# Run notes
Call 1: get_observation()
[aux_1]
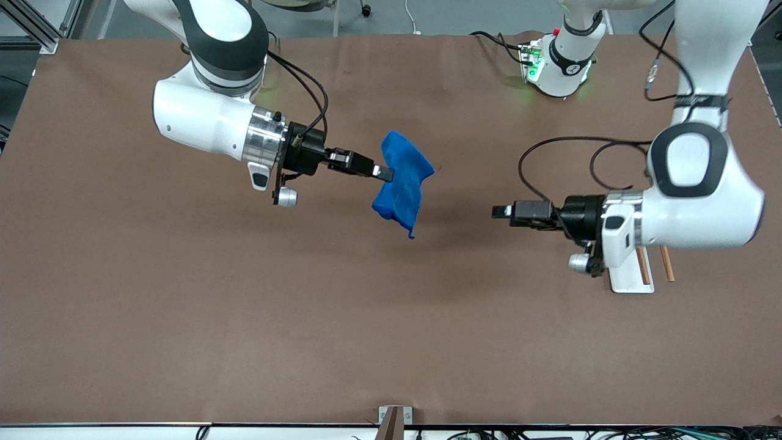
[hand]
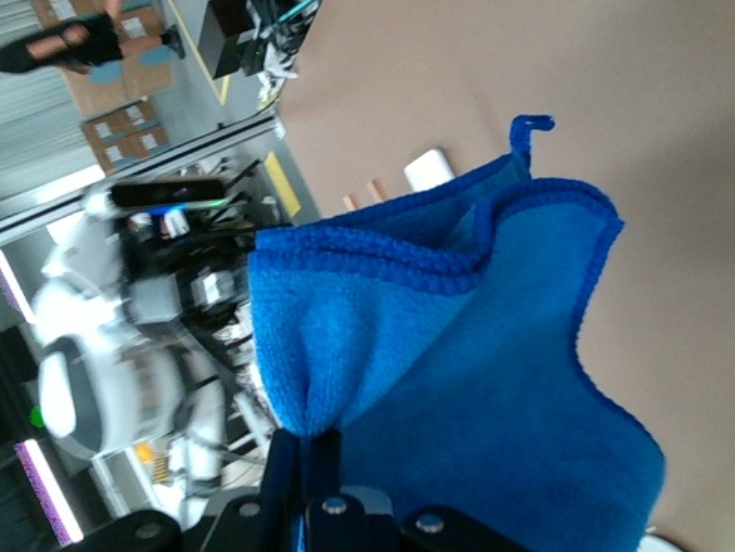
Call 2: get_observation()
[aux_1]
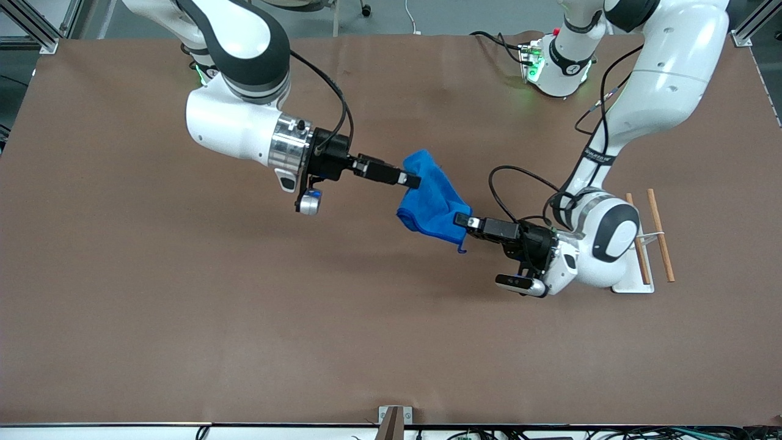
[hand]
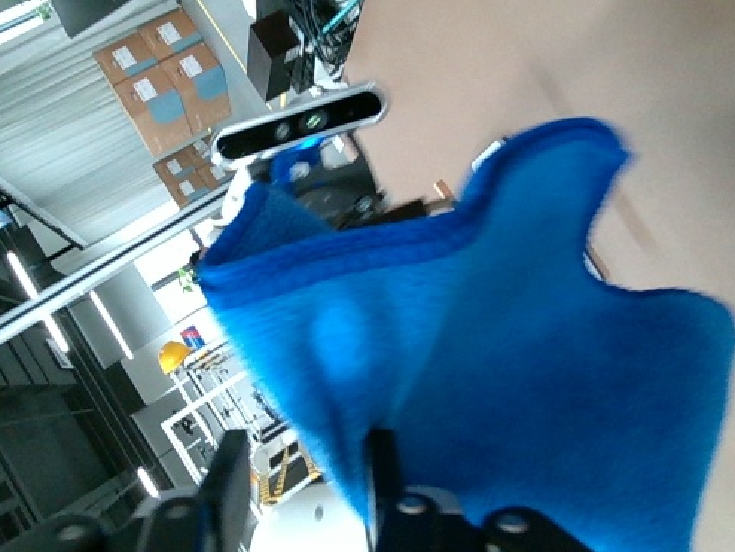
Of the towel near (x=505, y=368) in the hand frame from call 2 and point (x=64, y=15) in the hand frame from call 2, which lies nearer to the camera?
The towel near (x=505, y=368) in the hand frame from call 2.
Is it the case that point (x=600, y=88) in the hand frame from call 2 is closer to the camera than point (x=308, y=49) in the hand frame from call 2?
Yep.
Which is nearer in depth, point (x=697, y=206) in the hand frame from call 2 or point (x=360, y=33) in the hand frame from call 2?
Point (x=697, y=206) in the hand frame from call 2.
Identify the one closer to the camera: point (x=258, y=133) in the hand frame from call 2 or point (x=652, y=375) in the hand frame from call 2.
Point (x=652, y=375) in the hand frame from call 2.
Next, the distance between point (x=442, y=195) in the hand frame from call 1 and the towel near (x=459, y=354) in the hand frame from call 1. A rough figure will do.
0.05m.
